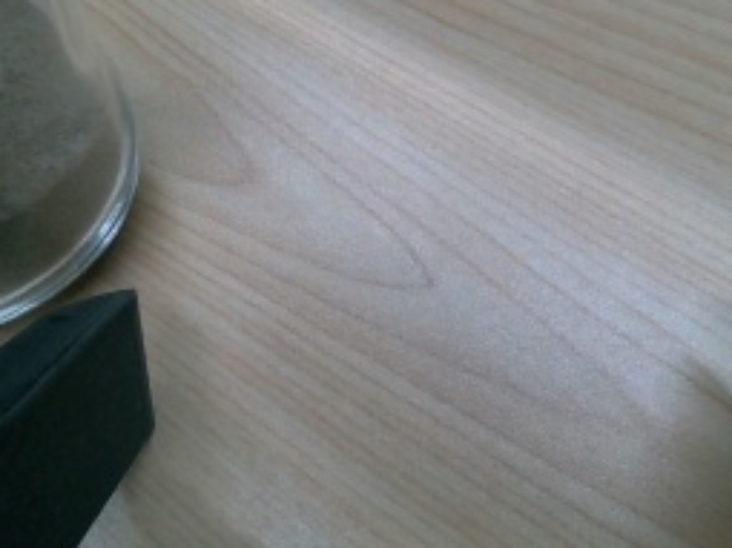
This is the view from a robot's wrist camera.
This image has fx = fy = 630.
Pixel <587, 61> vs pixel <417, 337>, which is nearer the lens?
From the camera's viewpoint, the closer of pixel <587, 61> and pixel <417, 337> is pixel <417, 337>.
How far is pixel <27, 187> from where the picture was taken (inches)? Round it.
From the lens, pixel <27, 187> is about 4 inches away.
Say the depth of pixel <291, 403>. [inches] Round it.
Seen from the camera, pixel <291, 403> lies at a depth of 4 inches.
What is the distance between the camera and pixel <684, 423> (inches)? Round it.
Measured from the camera, pixel <684, 423> is 4 inches away.
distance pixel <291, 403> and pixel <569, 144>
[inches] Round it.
A straight line from pixel <291, 403> to pixel <569, 144> would be 3 inches long.
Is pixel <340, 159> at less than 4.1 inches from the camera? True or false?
False.
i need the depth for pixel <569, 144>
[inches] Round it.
From the lens, pixel <569, 144> is about 5 inches away.
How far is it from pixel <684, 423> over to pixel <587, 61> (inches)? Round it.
The distance from pixel <684, 423> to pixel <587, 61> is 3 inches.
